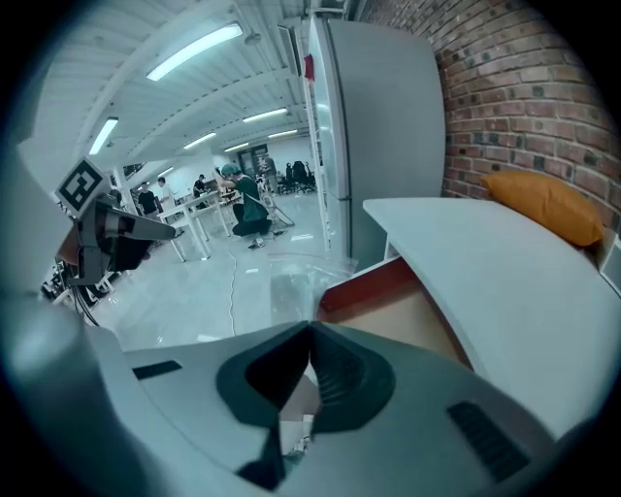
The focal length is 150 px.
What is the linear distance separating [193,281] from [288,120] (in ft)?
15.02

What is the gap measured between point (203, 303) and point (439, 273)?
1.52 m

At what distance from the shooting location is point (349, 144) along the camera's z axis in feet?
1.52

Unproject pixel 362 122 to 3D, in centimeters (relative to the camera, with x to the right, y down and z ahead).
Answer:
(17.6, -46.8, 42.1)

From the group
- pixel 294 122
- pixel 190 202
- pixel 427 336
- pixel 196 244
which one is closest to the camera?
pixel 427 336

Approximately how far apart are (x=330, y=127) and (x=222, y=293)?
1412 mm

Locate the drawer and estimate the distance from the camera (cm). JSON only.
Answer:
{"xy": [408, 312], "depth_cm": 29.3}

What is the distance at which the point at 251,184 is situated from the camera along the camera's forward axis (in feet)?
5.49

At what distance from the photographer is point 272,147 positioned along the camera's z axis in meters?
3.78

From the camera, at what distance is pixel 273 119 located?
3277 millimetres

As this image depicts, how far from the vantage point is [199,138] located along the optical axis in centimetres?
289.4

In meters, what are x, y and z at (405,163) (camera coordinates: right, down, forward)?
(0.379, -0.361, 0.499)

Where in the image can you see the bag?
(292, 282)

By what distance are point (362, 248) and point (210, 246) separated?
94.43 inches

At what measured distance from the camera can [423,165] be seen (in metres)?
0.50

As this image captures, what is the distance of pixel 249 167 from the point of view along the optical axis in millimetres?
3937

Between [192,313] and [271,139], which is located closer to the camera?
[192,313]

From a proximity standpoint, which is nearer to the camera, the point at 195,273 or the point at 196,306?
the point at 196,306

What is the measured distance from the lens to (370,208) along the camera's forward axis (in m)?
0.26
